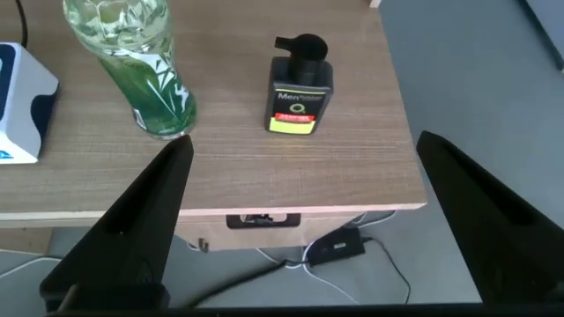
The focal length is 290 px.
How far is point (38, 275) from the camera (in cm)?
83.6
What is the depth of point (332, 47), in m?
0.441
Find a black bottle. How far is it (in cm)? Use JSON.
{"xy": [300, 84], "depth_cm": 29.3}
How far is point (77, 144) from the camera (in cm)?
32.6
